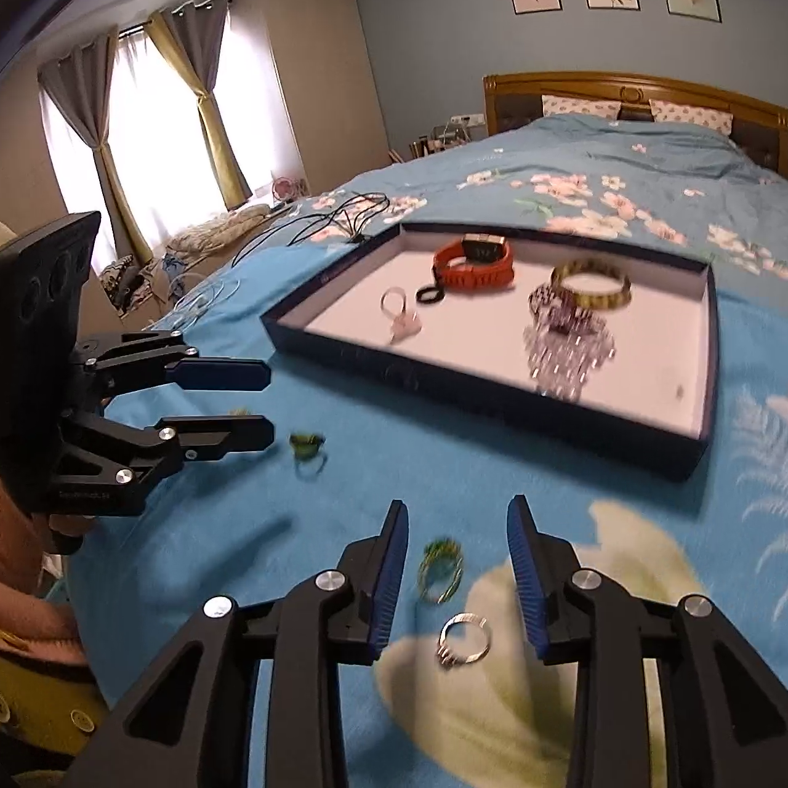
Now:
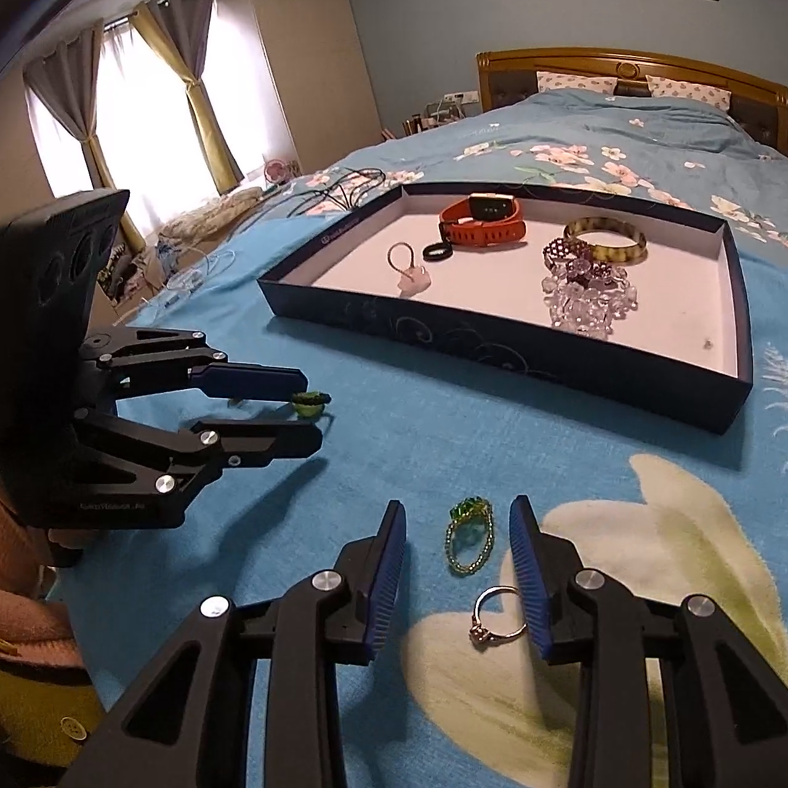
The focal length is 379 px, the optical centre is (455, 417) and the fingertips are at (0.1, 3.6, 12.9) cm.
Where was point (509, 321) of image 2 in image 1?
[487, 378]
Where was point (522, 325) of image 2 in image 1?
[499, 381]
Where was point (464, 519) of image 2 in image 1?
[436, 556]
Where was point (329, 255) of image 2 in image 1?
[327, 294]
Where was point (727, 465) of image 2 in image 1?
[686, 511]
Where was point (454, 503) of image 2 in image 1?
[428, 541]
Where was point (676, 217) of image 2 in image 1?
[661, 260]
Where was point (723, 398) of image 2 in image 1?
[684, 450]
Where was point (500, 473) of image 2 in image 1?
[471, 515]
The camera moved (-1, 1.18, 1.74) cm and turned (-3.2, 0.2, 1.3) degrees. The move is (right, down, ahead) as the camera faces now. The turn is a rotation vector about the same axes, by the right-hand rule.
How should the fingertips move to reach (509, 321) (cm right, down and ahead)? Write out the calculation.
Match in image 1: (487, 378)
Lens distortion: small
With the camera's turn undone = (487, 378) rotated by (3.2, -0.2, -1.3) degrees = (485, 356)
Disparity in y = 356 − 321 = 35 px
Pixels from centre = 356 − 417 = -61 px
Depth = (focal length × move down − pixels from centre × move ahead) / disparity = (379 × 1.18 − (-61) × 1.74) / 35 = (447.22 − (-106.14)) / 35 = 553.36 / 35 = 15.8 cm
Right of the camera = (x − centre x) × depth / focal length = (509 − 455) × 15.8 / 379 = 2.3 cm
Down from the camera = (y − centre y) × depth / focal length = (321 − 417) × 15.8 / 379 = -4.0 cm
From the fingertips = (right, down, depth) − fingertips = (2.3, -4.0, 15.8) − (0.1, 3.6, 12.9) = (2.2, -7.6, 2.9) cm
Between the fingers? no
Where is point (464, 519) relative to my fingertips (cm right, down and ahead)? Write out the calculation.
Match in image 1: (436, 556)
Lens distortion: small
With the camera's turn undone = (436, 556) rotated by (3.2, -0.2, -1.3) degrees = (438, 533)
Disparity in x = 438 − 464 = -26 px
Pixels from centre = 438 − 455 = -17 px
Depth = (focal length × move right − pixels from centre × move ahead) / disparity = (379 × (-1) − (-17) × 1.74) / (-26) = (-379 − (-29.58)) / (-26) = -349.42 / (-26) = 13.4 cm
Right of the camera = (x − centre x) × depth / focal length = (464 − 455) × 13.4 / 379 = 0.3 cm
Down from the camera = (y − centre y) × depth / focal length = (519 − 417) × 13.4 / 379 = 3.6 cm
From the fingertips = (right, down, depth) − fingertips = (0.3, 3.6, 13.4) − (0.1, 3.6, 12.9) = (0.2, 0.0, 0.5) cm
Between the fingers? yes
